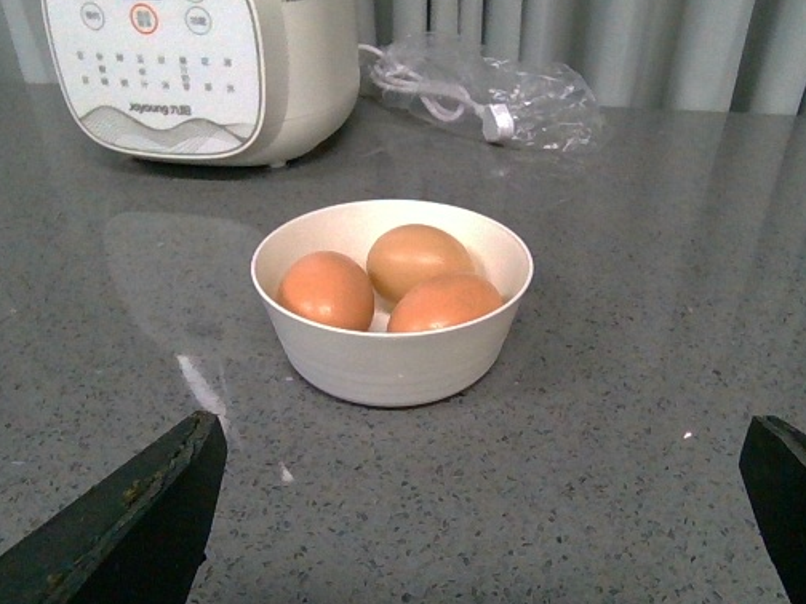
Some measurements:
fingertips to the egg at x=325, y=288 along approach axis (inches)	6.0
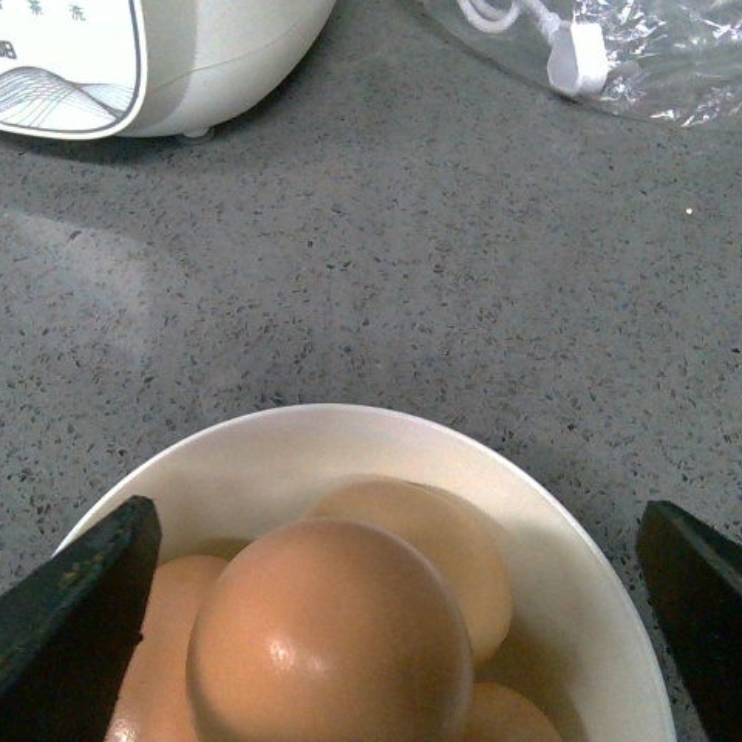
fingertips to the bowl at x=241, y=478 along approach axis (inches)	1.3
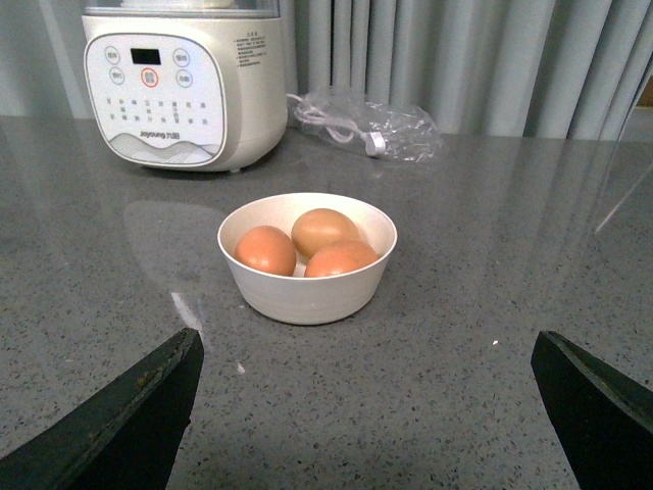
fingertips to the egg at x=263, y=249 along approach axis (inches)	6.0
